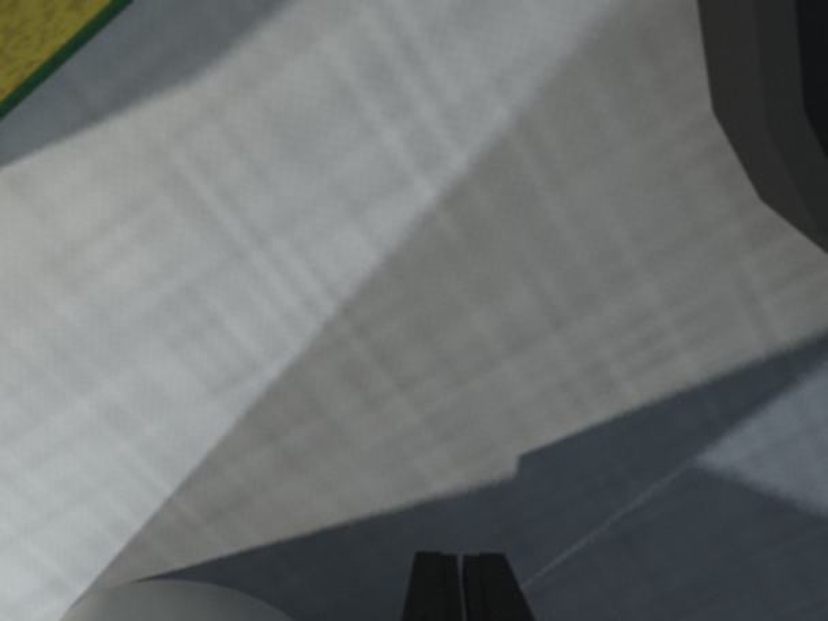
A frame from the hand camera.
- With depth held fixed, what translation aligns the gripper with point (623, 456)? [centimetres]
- Right 2.6 cm, then up 0.8 cm
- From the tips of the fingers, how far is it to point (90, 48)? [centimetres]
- 8.2 cm
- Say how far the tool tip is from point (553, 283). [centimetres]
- 4.2 cm
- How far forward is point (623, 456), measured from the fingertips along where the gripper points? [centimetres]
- 1.4 cm
